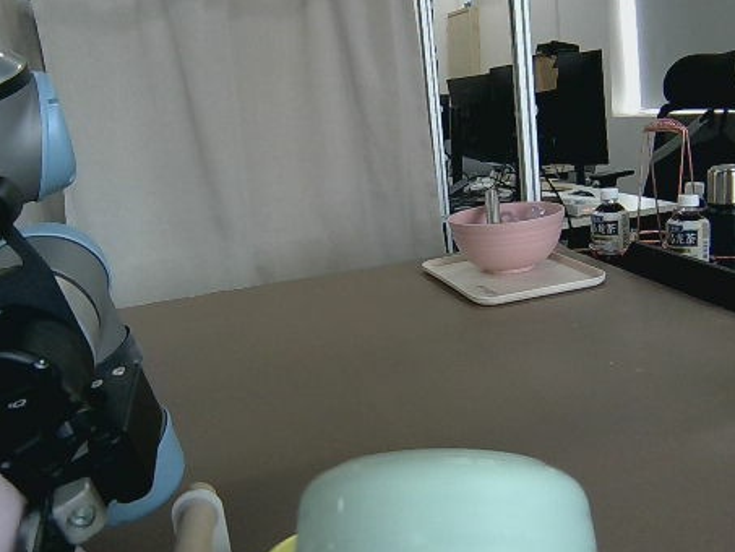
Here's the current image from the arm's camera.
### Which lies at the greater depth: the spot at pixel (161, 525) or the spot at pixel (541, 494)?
The spot at pixel (161, 525).

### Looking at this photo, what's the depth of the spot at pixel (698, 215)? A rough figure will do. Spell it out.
One hundred fifteen centimetres.

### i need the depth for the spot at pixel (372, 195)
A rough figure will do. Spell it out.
Two hundred one centimetres.

